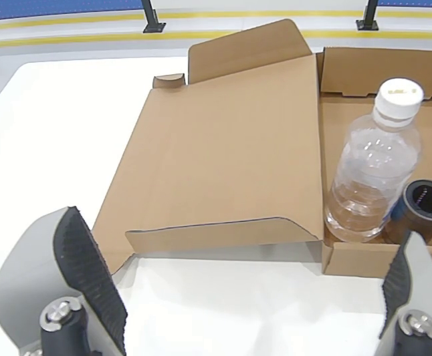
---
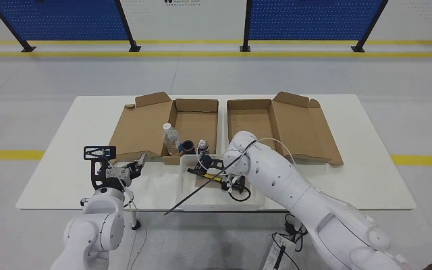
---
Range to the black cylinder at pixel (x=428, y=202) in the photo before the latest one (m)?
0.30 m.
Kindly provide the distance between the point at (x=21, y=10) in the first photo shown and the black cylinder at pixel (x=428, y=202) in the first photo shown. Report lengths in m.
3.07 m.
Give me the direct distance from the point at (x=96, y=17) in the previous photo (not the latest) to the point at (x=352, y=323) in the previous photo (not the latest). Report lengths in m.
2.80 m.
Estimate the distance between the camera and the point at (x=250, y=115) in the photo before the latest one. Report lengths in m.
0.44 m.
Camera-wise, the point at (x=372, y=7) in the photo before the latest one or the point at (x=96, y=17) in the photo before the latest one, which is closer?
The point at (x=372, y=7) in the photo before the latest one.
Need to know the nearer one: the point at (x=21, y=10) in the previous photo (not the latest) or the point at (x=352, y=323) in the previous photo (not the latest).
The point at (x=352, y=323) in the previous photo (not the latest).
